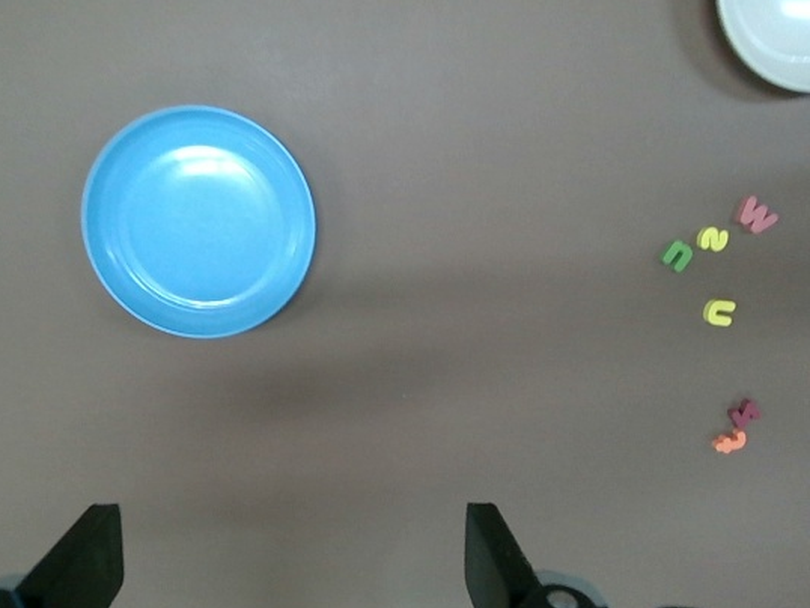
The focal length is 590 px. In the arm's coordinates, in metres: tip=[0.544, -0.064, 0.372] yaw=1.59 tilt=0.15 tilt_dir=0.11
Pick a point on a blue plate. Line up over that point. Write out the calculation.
Blue plate: at (199, 209)
Where the gripper would land: (314, 265)
Error right in the picture ≈ -0.099 m
Error up in the picture ≈ 0.053 m
Picture right, in the arm's axes = (cos(yaw), sin(yaw)) = (cos(1.59), sin(1.59)) = (-0.019, 1.000)
Picture up, in the arm's axes = (-sin(yaw), cos(yaw)) = (-1.000, -0.019)
Move = error right · picture right + error up · picture up = -0.099 · (-0.019, 1.000) + 0.053 · (-1.000, -0.019) = (-0.051, -0.100) m
Target = tip + move = (0.544, -0.064) + (-0.051, -0.100) = (0.493, -0.164) m
Distance to move = √((-0.051)² + (-0.100)²) = 0.112 m
Lined up to begin with (within 0.02 m)? 0.112 ≥ 0.02, so no
